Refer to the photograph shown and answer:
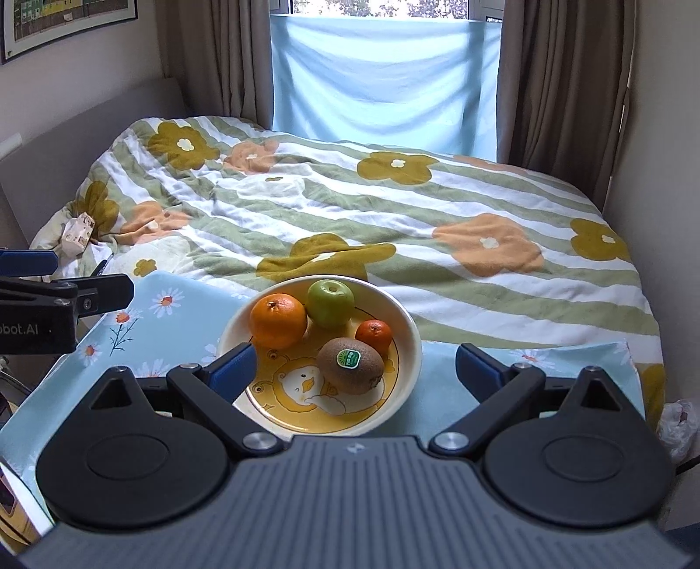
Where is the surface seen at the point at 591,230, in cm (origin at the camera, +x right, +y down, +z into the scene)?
(73.3, -12.0, 80.7)

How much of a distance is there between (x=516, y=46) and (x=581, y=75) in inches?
11.35

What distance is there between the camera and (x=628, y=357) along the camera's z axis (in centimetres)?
28.4

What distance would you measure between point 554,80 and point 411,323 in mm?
1250

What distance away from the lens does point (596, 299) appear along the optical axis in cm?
57.8

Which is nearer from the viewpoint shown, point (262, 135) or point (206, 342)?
point (206, 342)

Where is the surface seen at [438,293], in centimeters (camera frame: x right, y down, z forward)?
(17.2, 5.1, 65.2)

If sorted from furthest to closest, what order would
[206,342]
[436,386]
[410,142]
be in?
[410,142] → [206,342] → [436,386]

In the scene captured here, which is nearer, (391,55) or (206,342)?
(206,342)

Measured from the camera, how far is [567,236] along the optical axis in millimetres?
796

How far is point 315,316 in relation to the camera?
33.6 centimetres

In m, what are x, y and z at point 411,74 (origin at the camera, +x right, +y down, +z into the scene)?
(0.260, -0.884, 1.284)

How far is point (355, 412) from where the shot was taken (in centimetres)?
27.9

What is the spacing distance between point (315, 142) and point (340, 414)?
1.162 m

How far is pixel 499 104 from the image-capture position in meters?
1.158

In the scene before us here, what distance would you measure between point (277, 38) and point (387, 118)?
0.709m

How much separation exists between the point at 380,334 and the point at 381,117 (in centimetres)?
137.6

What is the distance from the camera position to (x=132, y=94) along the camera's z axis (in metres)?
1.105

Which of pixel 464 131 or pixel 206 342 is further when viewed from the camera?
pixel 464 131

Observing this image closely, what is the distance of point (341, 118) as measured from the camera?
59.02 inches

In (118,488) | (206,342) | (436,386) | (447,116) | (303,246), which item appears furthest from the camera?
(447,116)

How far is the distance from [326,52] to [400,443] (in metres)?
1.652

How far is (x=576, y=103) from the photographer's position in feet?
3.175
